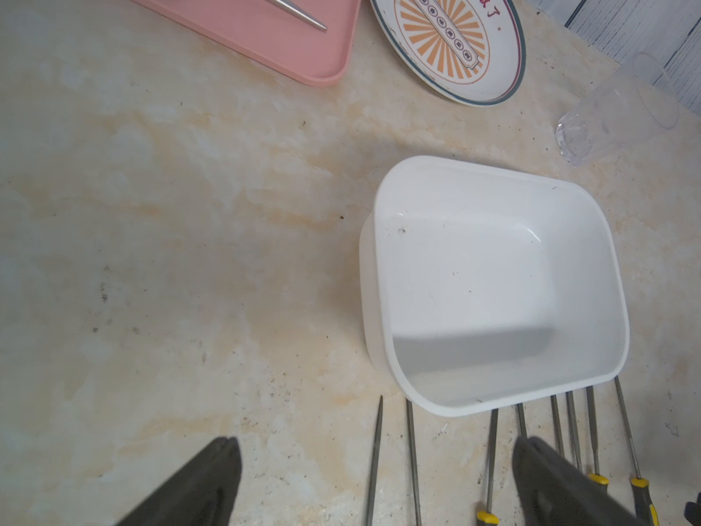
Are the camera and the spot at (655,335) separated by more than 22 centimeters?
yes
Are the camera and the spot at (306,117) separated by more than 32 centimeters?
no
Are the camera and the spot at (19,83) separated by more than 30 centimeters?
no
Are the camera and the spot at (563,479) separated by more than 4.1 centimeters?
yes
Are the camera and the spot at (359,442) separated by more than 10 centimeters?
yes
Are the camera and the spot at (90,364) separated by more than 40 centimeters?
no
